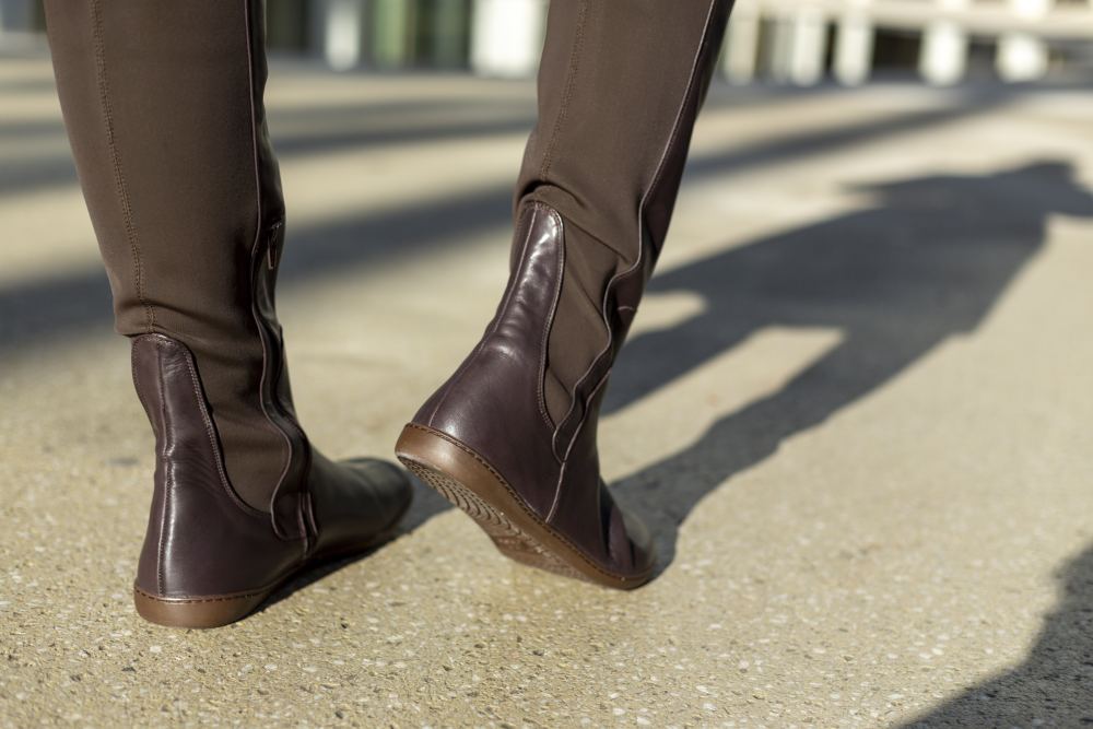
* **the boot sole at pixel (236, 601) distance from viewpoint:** 117cm.
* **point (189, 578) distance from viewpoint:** 115cm.
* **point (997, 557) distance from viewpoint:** 138cm.
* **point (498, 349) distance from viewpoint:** 117cm.
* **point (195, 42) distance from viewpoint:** 106cm.
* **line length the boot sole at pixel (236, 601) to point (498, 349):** 24cm.
